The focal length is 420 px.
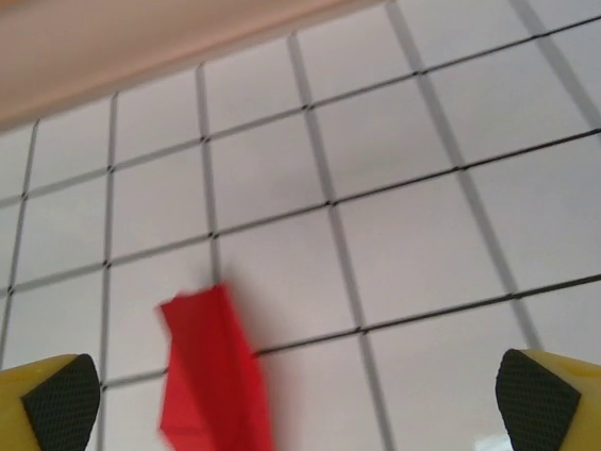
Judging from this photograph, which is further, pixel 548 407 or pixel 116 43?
pixel 116 43

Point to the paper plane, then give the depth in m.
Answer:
(214,386), 0.275 m

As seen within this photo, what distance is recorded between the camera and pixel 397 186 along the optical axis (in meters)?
0.324

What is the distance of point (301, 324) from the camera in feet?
0.974

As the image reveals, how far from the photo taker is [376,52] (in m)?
0.383

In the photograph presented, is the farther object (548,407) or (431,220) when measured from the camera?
(431,220)

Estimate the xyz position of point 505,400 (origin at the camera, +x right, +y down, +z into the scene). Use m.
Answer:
(0.044, 0.037, 0.091)

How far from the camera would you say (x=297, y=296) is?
307mm

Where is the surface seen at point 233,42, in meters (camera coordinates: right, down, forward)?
(-0.070, -0.192, 0.433)

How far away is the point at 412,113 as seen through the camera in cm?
34.8

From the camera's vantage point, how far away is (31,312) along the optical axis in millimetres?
355

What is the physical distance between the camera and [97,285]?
35.0 centimetres

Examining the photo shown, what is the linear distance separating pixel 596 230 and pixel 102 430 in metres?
0.367

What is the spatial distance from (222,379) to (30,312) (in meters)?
0.199

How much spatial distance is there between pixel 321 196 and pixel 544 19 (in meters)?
0.243

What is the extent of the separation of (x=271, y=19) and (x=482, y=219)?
0.290 metres

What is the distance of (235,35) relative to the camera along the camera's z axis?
0.433 metres

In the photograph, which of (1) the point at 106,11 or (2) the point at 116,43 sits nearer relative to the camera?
(1) the point at 106,11
